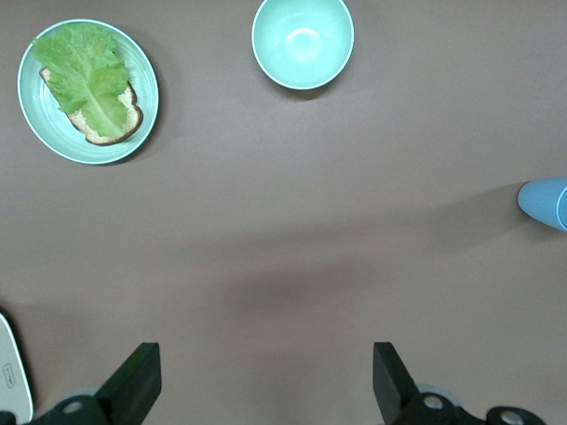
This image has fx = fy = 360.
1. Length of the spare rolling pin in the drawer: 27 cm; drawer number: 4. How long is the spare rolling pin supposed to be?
27 cm
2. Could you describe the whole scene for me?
A plain grey-brown surface is seen from above, with a mint plate holding bread and a lettuce leaf at the upper left and an empty mint bowl at the top. A blue cup-like object lies partly in view at the right edge. Two black gripper fingers reach in from the bottom, and part of a white object with rounded corners shows at the lower left.
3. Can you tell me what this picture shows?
It shows a grey-brown surface with some mint-coloured dishes, a slice of bread topped with lettuce, a blue cup-like object and two dark gripper fingers.
4. How far is the green plate at (32, 109) from where the picture was taken? Roughly is fine.
526 mm
5. depth of the spot at (25, 319)
Roughly is fine.
598 mm
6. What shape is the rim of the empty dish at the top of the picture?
Its rim is round.
7. i need the depth for the pale green bowl at (303, 34)
Roughly is fine.
509 mm
